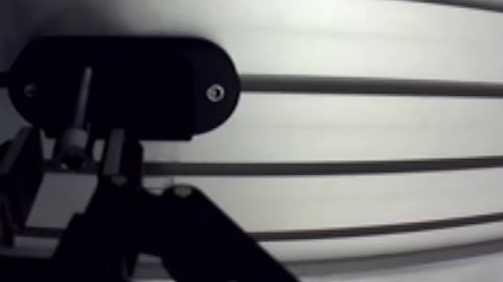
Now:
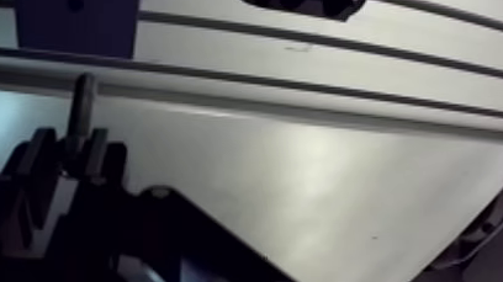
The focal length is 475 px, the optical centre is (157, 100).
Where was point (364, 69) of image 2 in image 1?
[276, 201]
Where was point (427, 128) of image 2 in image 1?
[399, 262]
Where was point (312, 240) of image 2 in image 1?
out of view
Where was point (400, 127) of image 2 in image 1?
[355, 269]
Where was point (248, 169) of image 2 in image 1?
out of view
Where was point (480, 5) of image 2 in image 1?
[447, 65]
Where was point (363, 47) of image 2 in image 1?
[265, 169]
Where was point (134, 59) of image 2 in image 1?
out of view
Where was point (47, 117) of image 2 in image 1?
out of view
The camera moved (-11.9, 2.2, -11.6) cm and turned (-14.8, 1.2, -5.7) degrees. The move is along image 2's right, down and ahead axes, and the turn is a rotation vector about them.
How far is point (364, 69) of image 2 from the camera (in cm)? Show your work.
In image 1: (276, 201)
Lens distortion: too large to triangulate
Estimated depth ≈ 37.7 cm
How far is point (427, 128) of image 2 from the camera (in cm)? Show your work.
In image 1: (399, 262)
Lens distortion: too large to triangulate
Estimated depth ≈ 41.4 cm
